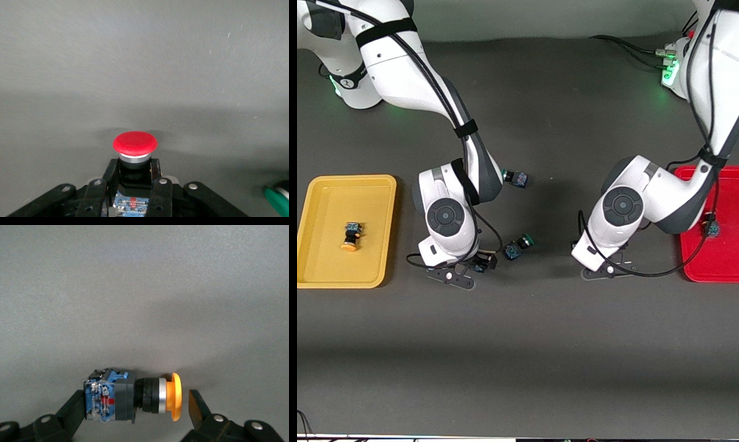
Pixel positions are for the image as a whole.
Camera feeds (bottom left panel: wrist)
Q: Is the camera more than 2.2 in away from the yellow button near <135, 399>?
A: Yes.
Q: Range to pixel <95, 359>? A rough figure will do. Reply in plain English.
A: Somewhere near 6 in.
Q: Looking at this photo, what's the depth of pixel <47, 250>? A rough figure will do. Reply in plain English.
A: Looks like 6 in.
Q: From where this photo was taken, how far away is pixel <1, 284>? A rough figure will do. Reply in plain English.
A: Depth: 6 in.
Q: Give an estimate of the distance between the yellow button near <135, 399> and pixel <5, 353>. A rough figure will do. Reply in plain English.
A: Straight line: 5 in.
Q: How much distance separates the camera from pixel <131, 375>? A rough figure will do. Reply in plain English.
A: Close to 6 in.
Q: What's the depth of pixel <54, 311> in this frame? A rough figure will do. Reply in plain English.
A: Estimated at 6 in.
